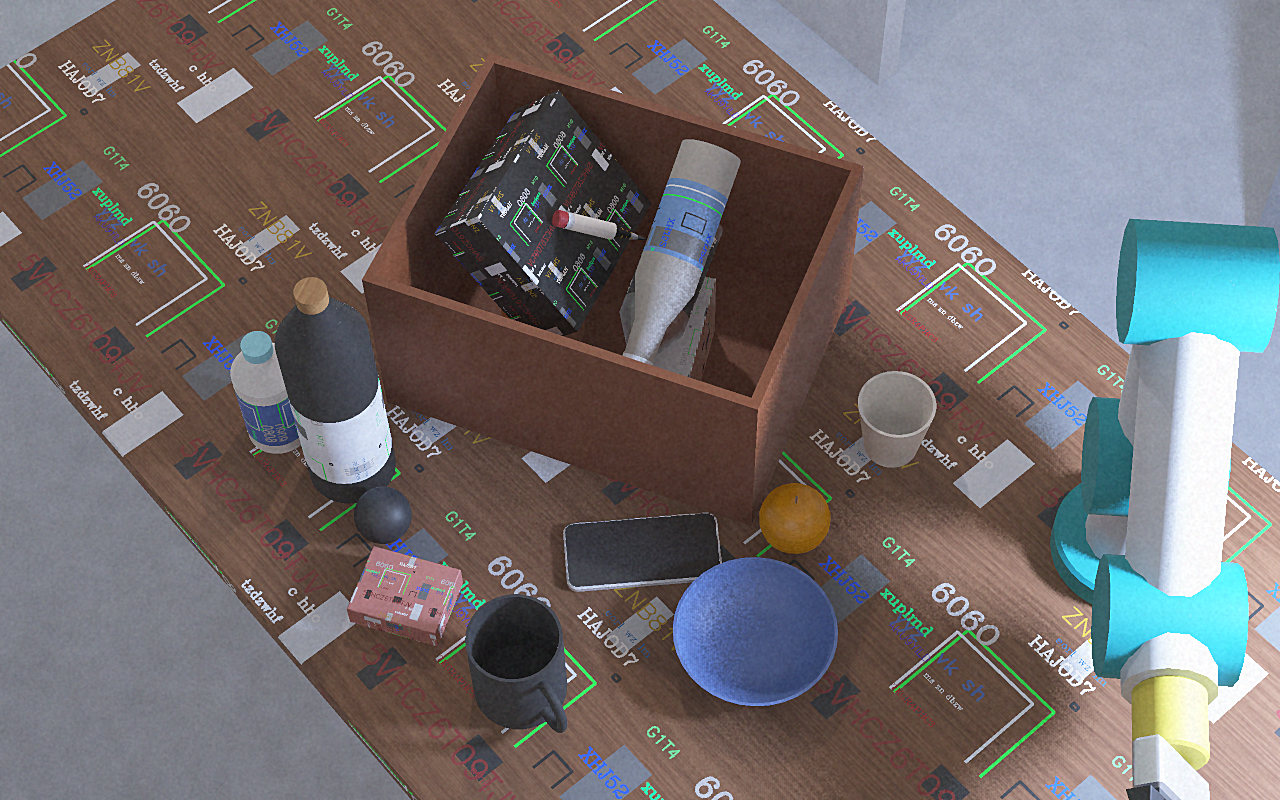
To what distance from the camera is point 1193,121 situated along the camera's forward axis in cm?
359.4

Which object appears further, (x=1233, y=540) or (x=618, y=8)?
(x=618, y=8)

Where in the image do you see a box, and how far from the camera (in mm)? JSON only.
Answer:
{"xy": [405, 596], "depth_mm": 2178}

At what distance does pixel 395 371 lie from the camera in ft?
7.44

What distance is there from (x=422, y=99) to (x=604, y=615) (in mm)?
680

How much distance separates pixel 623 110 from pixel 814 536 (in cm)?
46.8

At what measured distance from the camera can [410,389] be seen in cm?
228.7

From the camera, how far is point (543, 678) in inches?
81.12

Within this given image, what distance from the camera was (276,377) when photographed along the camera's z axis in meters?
2.20

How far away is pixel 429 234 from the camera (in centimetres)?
225.9

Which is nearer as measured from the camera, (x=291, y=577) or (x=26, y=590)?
(x=291, y=577)

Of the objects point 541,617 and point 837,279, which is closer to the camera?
point 541,617

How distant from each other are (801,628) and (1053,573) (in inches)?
10.13

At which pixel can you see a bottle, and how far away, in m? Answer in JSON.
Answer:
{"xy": [334, 394], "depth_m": 2.095}

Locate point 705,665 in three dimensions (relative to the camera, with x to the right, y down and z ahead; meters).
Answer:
(0.062, 0.253, 2.154)

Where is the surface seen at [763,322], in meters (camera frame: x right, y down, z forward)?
(0.130, -0.081, 2.372)

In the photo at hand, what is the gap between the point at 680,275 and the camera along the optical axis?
2.14 m

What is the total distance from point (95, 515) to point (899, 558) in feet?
4.77

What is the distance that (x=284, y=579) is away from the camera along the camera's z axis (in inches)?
87.50
